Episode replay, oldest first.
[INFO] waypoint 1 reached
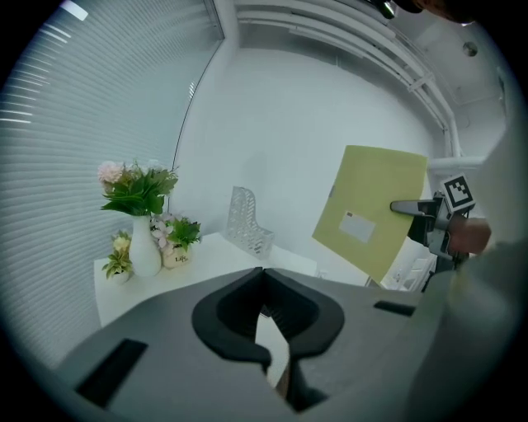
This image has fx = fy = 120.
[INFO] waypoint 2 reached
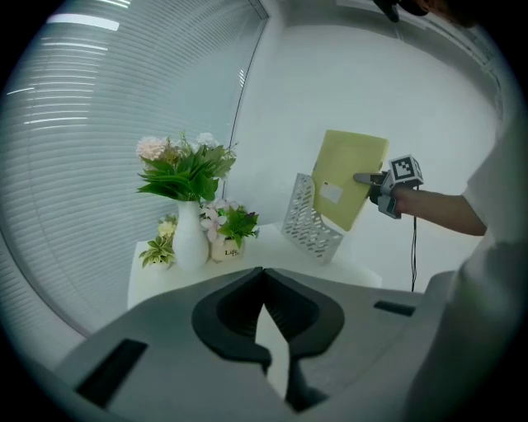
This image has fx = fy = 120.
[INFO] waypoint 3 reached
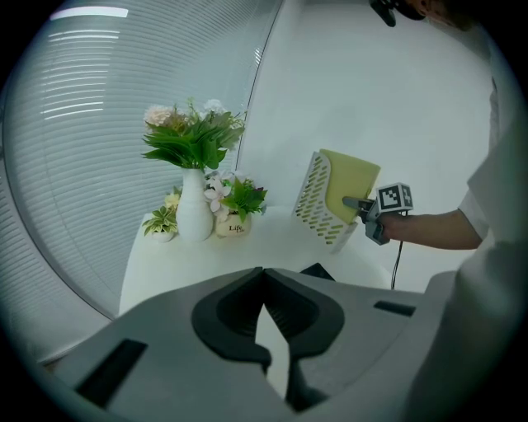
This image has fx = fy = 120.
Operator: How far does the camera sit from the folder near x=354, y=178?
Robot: The estimated depth of the folder near x=354, y=178 from the camera is 34.6 cm.
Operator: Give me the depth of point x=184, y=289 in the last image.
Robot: Measured from the camera, point x=184, y=289 in the last image is 6.2 cm away.
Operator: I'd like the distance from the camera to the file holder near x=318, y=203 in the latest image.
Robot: The file holder near x=318, y=203 in the latest image lies at roughly 46.5 cm from the camera.
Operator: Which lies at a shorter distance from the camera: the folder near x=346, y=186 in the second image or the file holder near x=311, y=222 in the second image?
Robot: Depth-wise, of the folder near x=346, y=186 in the second image and the file holder near x=311, y=222 in the second image, the nearer is the folder.
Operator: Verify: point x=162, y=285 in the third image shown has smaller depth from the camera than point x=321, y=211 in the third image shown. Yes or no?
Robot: Yes
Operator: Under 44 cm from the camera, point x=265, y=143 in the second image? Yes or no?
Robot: No
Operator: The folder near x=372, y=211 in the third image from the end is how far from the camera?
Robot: The distance from the camera to the folder near x=372, y=211 in the third image from the end is 25.2 cm.
